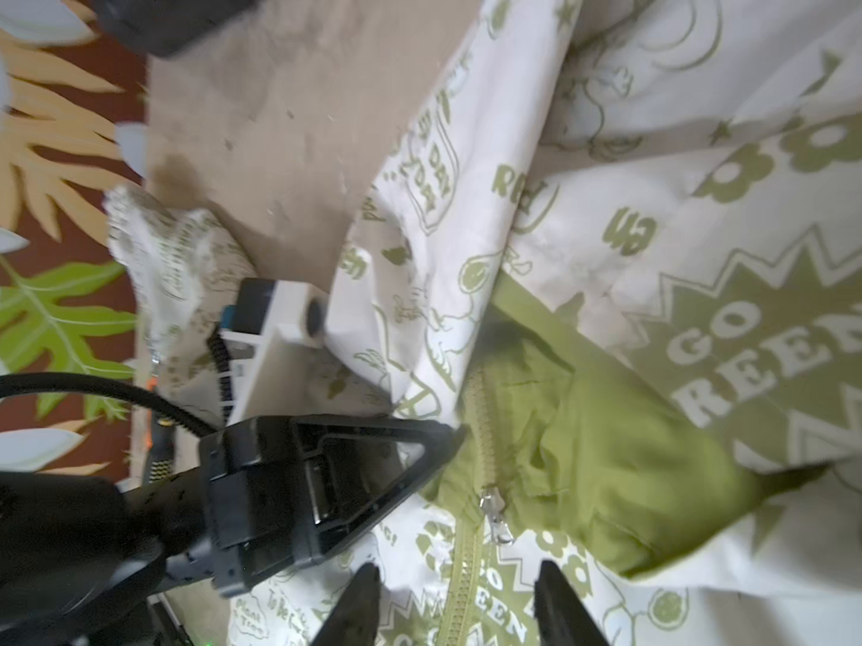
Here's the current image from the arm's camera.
The horizontal offset in the image from the tool tip to the cloth at (732, 184) is 7.2 centimeters right.
The up/down offset of the cloth at (732, 184) from the tool axis, in the tool frame, is 7.8 centimeters up.
